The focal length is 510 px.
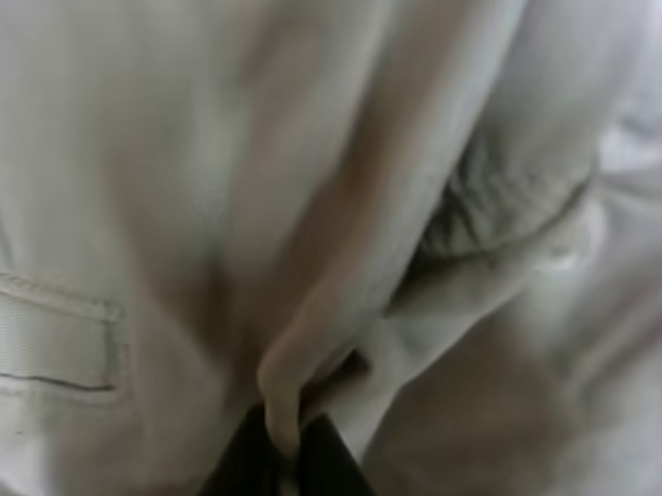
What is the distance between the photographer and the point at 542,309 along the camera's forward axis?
0.12 meters

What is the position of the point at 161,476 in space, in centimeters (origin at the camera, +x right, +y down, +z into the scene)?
(-4.7, 6.4, 13.7)

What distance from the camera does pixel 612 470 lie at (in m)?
0.13

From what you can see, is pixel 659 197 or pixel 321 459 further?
pixel 659 197

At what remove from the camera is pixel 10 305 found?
0.428 feet

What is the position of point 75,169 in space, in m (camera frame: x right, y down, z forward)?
(-0.065, -0.020, 0.125)

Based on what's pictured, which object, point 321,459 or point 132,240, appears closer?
point 321,459

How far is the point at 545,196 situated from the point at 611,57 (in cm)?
3.1

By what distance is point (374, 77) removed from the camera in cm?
11.6

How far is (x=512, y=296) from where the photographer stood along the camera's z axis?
122 millimetres

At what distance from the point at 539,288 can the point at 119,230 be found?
103mm

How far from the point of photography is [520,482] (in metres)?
0.13

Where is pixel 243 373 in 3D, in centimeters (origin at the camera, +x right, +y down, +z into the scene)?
(-2.3, 3.2, 13.0)

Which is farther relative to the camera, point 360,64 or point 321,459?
point 360,64

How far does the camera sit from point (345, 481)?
6.6 centimetres

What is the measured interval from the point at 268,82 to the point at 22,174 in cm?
6.8

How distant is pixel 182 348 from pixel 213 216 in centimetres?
3.6

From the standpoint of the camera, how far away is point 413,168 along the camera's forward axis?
11.6cm

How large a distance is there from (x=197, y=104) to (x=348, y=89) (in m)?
0.04

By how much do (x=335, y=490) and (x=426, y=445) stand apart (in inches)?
2.76

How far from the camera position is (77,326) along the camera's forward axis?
0.429 feet
